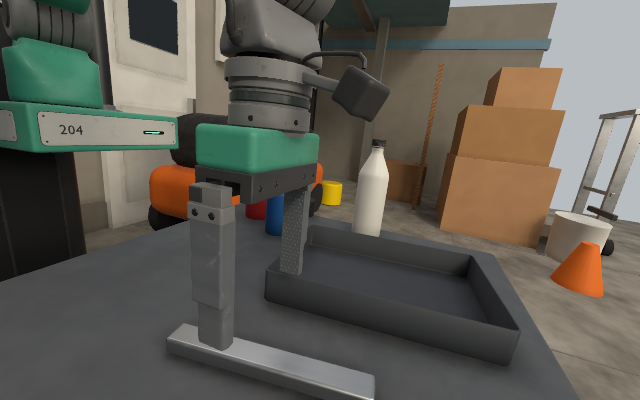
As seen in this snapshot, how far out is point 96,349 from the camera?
0.939ft

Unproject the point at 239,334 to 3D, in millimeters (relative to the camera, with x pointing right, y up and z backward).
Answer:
(-96, -161, -327)

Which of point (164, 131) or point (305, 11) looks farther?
point (164, 131)

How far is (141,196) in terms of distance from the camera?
2.439 metres

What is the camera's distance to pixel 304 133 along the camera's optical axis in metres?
0.216

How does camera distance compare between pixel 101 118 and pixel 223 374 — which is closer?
pixel 223 374

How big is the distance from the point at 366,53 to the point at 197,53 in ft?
11.252

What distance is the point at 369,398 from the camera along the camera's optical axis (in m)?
0.246

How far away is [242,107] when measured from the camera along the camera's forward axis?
0.190m

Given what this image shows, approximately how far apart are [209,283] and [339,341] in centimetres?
21.6

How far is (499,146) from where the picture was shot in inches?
113.56

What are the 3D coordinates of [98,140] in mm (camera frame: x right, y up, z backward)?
(-435, 117, -537)

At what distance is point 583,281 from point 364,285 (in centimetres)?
249.6

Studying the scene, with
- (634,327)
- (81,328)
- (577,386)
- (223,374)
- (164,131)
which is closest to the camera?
(223,374)

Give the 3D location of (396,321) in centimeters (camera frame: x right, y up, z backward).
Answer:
(9.6, -15.3, -34.4)

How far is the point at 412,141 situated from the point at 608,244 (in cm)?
311.4

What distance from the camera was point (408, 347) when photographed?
0.335m

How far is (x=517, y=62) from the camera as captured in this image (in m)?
4.426

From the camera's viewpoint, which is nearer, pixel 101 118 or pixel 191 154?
pixel 101 118

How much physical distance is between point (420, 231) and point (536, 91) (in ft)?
6.371

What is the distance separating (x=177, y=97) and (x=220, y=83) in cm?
77.7

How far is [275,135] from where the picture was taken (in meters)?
0.186

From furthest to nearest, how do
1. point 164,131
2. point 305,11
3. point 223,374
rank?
point 164,131 → point 223,374 → point 305,11
